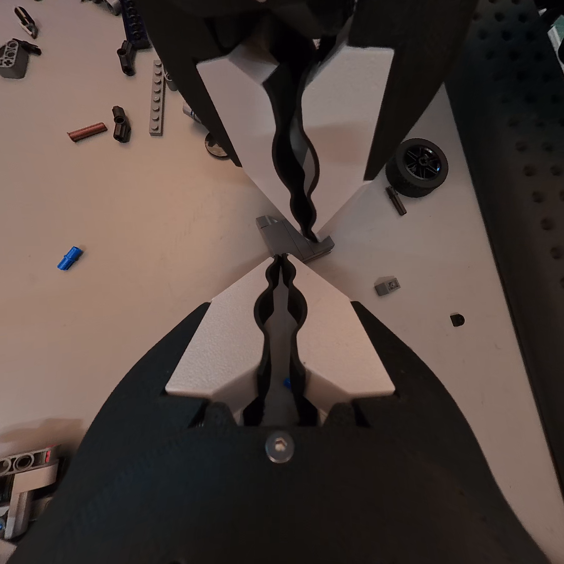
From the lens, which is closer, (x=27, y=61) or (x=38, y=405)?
(x=38, y=405)

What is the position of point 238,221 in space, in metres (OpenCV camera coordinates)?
(-0.031, -0.043, 0.167)

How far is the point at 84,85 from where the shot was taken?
0.571 feet

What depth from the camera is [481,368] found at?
16.4 cm

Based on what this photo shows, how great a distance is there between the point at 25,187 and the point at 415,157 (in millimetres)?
270

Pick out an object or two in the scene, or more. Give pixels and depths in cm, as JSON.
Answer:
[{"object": "small grey lego assembly", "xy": [290, 238], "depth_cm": 16.1}, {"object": "long grey plate", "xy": [157, 97], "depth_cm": 17.3}, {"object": "brown axle", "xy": [87, 132], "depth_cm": 16.3}, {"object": "blue pin", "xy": [69, 258], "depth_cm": 14.4}, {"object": "black wheel", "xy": [416, 171], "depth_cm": 17.7}, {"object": "pale tabletop", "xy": [152, 213], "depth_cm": 16.1}]

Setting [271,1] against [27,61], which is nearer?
[271,1]

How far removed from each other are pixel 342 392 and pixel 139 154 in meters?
0.20

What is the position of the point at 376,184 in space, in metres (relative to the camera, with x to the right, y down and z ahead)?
(0.074, -0.077, 0.185)

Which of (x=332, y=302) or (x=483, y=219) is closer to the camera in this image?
(x=332, y=302)

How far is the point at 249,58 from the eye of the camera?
3.02 inches

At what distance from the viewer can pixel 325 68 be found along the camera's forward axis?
6.6 centimetres

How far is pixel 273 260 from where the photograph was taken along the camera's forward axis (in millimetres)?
125

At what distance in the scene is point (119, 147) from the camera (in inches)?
6.59

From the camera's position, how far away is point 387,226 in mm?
179

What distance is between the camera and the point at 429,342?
0.538 ft

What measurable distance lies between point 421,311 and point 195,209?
0.573ft

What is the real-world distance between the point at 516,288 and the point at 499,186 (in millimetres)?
79
